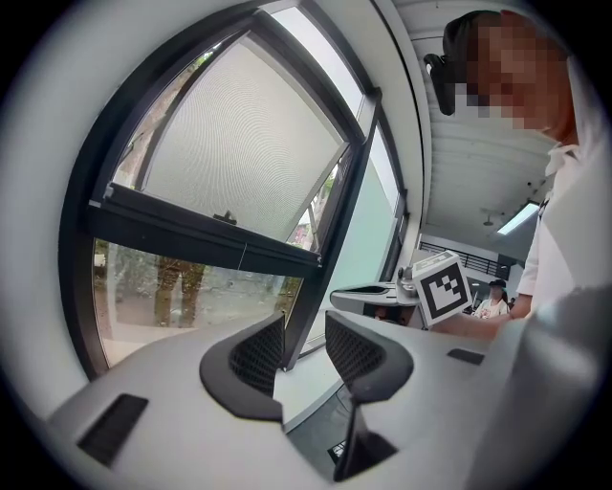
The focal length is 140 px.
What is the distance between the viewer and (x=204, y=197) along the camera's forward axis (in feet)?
1.80

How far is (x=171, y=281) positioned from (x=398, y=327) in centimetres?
68.9

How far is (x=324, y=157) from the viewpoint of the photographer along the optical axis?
789 millimetres

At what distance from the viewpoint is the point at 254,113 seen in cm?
47.1

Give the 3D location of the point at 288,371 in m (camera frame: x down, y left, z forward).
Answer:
(0.786, 0.100, 0.711)

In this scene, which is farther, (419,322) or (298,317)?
(298,317)

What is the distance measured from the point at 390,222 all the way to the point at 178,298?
2376 mm

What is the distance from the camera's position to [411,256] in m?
2.55

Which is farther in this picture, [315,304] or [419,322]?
[315,304]

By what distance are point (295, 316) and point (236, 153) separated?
0.86m

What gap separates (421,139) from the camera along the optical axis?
110.4cm

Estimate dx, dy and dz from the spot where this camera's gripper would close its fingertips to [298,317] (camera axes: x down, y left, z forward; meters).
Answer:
(0.353, 0.040, 0.635)

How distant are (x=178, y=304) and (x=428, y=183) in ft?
9.84

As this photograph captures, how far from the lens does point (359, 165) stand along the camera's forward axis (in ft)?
2.42

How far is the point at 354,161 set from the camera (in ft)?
2.42

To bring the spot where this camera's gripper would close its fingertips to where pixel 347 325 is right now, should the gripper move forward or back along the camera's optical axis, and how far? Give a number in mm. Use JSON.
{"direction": "back", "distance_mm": 25}

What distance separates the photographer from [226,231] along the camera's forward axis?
369 mm

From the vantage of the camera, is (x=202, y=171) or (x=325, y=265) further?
(x=325, y=265)

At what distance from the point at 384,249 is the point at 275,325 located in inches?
90.83

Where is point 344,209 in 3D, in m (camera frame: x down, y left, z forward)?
(-0.182, -0.211, 0.733)

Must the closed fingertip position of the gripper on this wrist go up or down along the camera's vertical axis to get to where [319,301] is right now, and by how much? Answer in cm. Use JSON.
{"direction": "down", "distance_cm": 25.9}

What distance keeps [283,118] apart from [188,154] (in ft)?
1.45

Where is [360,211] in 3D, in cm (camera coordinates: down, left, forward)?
(-26.2, -45.7, 113.2)

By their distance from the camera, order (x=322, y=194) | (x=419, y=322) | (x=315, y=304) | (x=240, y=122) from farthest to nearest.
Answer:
(x=322, y=194)
(x=315, y=304)
(x=240, y=122)
(x=419, y=322)

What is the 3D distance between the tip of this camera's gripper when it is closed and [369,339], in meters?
0.05

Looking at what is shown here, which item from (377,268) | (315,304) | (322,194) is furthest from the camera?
(377,268)

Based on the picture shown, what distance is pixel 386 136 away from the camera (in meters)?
1.20
